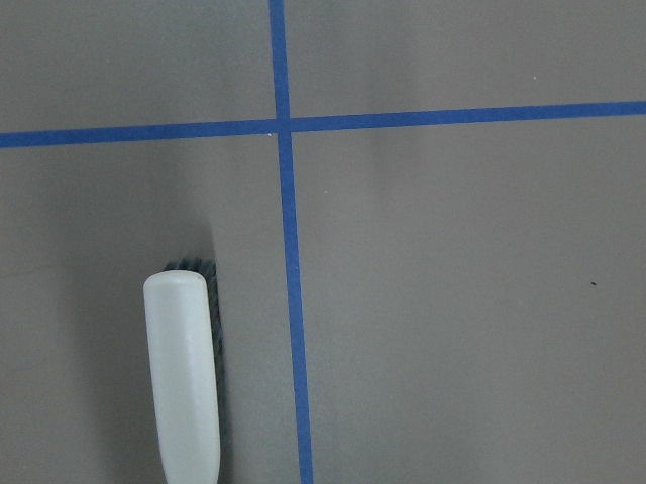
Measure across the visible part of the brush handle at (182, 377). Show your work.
Actual size: about 3.7 cm
Edges: (152, 380), (214, 375)
Size in pixels = sqrt((214 - 152)^2 + (380 - 375)^2) = 62 px
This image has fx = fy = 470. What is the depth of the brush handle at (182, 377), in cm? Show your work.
Distance = focal length * actual size / size in pixels = 470 * 3.7 / 62 = 28.0 cm
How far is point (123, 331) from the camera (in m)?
0.34
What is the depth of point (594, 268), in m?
0.36
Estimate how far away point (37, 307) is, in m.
0.33
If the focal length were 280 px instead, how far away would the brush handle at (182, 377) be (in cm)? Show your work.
Distance = focal length * actual size / size in pixels = 280 * 3.7 / 62 = 16.7 cm
